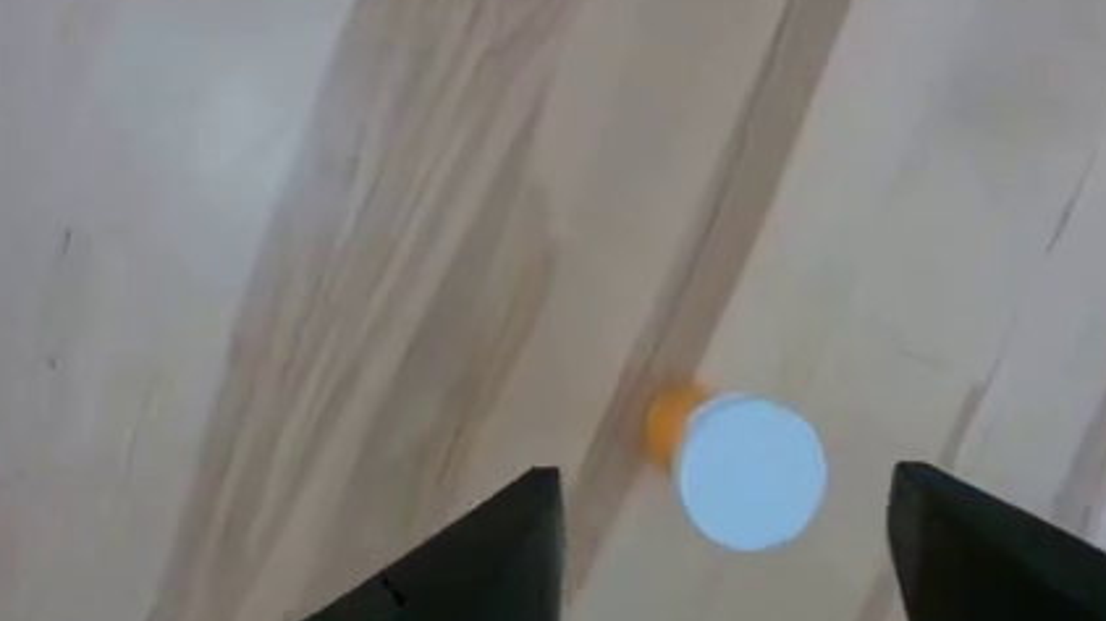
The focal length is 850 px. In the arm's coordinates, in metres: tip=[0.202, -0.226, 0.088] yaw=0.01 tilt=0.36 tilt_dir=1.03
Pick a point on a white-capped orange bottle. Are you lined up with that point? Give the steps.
White-capped orange bottle: pixel (737, 467)
Where the gripper would land: (662, 455)
Gap right in the image: about 0.013 m
Gap up in the image: about -0.002 m
Image right, in the arm's axes = (cos(yaw), sin(yaw)) = (cos(0.01), sin(0.01)) = (1.000, 0.010)
Image up, in the arm's axes = (-sin(yaw), cos(yaw)) = (-0.010, 1.000)
Move = gap right * image right + gap up * image up = 0.013 * (1.000, 0.010) + (-0.002) * (-0.010, 1.000) = (0.013, -0.002) m
Target = tip + move = (0.202, -0.226) + (0.013, -0.002) = (0.215, -0.228) m
Length of the move = sqrt(0.013^2 + (-0.002)^2) = 0.013 m
Lined up (within 0.02 m)? 0.013 < 0.02, so yes
